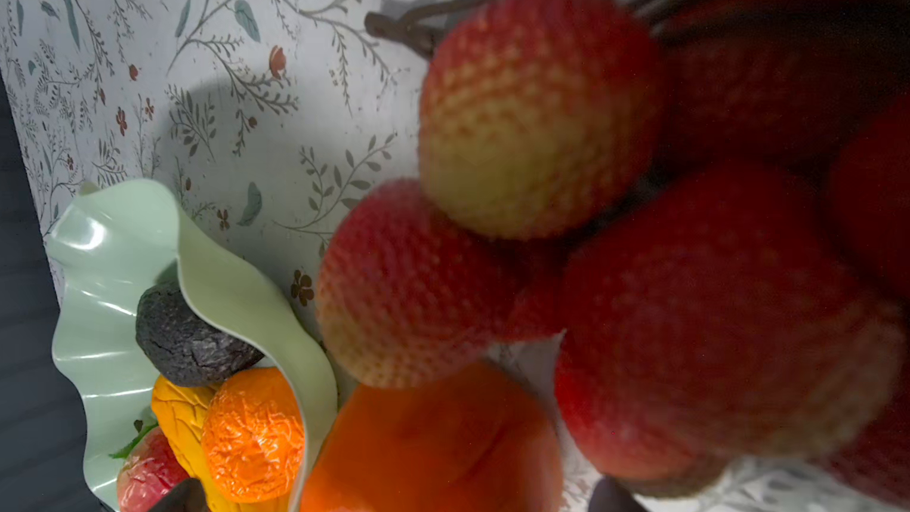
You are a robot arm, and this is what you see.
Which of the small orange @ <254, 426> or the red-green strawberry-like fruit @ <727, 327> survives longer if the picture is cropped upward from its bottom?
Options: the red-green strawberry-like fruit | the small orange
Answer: the red-green strawberry-like fruit
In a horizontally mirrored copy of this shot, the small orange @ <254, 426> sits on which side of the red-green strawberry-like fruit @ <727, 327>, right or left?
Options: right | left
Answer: right
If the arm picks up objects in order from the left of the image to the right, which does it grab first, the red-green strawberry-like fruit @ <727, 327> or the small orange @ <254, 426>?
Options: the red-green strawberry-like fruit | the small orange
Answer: the small orange
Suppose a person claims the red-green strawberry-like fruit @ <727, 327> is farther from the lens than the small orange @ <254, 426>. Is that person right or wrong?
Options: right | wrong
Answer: wrong
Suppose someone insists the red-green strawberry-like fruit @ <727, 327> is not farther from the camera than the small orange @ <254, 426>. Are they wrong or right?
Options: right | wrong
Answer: right
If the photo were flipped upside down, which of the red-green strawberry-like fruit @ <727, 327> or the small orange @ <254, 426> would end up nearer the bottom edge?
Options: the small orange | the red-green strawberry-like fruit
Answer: the red-green strawberry-like fruit
